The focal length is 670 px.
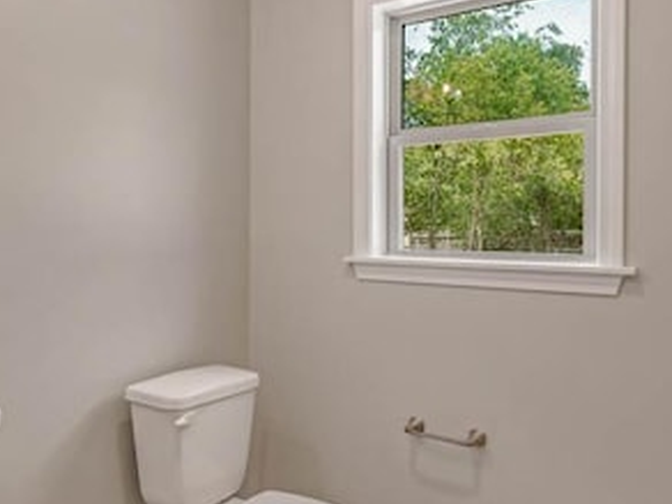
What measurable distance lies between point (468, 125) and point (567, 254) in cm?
51

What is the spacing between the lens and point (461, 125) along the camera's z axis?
232 centimetres

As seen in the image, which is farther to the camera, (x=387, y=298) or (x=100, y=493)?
(x=387, y=298)

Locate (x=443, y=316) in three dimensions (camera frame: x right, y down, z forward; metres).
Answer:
(0.32, 0.20, 2.24)

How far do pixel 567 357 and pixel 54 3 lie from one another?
1765 millimetres

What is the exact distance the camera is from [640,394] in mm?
1974

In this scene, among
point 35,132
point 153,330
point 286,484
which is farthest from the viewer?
point 286,484

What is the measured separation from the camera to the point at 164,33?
2.16 m

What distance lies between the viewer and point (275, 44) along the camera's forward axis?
251 cm

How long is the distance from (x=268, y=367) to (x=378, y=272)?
0.60m

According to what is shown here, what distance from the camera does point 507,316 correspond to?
214cm

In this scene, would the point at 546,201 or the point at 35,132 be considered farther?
the point at 546,201

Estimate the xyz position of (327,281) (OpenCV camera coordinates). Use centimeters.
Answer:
(-4, 10, 244)

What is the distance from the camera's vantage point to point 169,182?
2.20 m

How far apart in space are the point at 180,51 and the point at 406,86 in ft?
2.64

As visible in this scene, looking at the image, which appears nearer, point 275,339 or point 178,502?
point 178,502

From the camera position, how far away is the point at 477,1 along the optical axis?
2.25 metres

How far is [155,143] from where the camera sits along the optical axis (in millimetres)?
2132

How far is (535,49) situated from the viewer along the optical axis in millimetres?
2201

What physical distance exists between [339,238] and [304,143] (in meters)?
0.37

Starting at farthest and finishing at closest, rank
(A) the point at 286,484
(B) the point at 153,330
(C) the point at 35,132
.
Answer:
(A) the point at 286,484 > (B) the point at 153,330 > (C) the point at 35,132

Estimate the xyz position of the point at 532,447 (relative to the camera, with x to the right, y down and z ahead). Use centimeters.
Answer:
(55, 57, 212)

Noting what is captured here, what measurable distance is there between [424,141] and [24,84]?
1.32 metres
